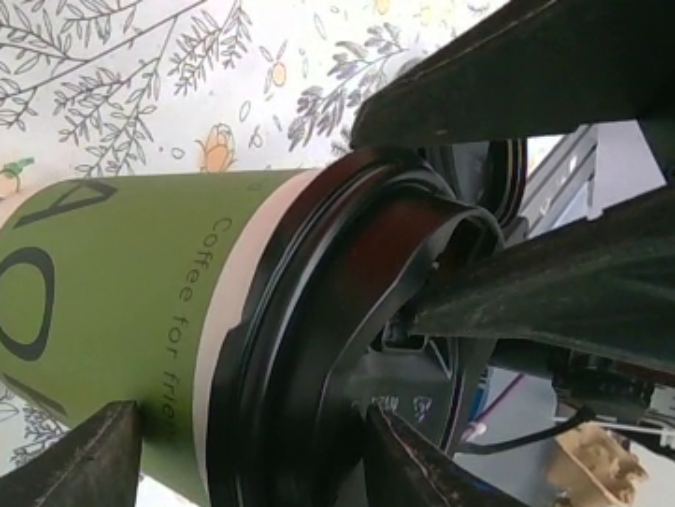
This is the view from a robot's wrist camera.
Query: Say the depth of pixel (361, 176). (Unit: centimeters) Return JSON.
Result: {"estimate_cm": 13.7}
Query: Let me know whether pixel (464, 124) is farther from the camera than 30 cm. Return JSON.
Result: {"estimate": false}
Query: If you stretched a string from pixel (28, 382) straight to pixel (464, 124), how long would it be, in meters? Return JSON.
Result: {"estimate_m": 0.118}
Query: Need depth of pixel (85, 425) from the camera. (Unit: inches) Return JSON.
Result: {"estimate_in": 4.7}
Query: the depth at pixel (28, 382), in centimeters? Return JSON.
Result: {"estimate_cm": 16.5}
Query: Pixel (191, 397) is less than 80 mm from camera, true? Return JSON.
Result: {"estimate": false}
